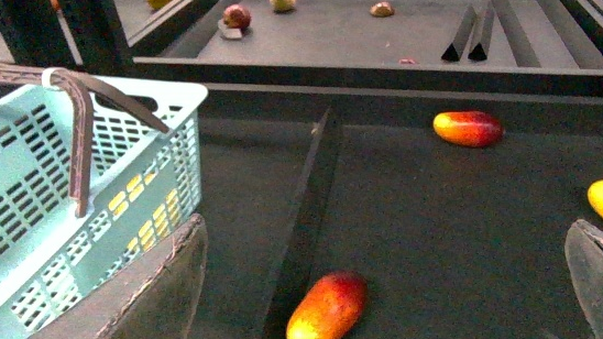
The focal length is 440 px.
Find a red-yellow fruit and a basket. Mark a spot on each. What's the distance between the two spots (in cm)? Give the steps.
Red-yellow fruit: pixel (331, 306), depth ≈ 49.7 cm
Basket: pixel (89, 228), depth ≈ 43.3 cm
Difference in the image plane ≈ 26.0 cm
Depth difference = 49.7 − 43.3 = 6.4 cm
Straight-line distance = √(difference in the image plane² + depth difference²) = √(26.0² + 6.4²) = 26.8 cm
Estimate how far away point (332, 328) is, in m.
0.485
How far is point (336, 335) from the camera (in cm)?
48.7
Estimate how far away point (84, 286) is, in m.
0.442
